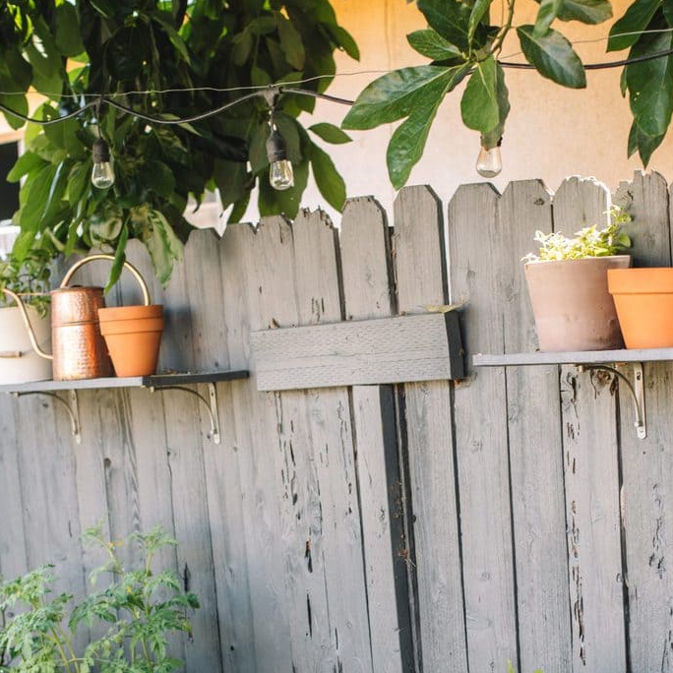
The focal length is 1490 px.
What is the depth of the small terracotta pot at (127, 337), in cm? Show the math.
Endpoints: (131, 305), (131, 378)
Real size: about 20.0 cm
Size in pixels = 378 - 305 = 73 px
Depth = focal length * real size / size in pixels = 1490 * 20.0 / 73 = 408.2 cm
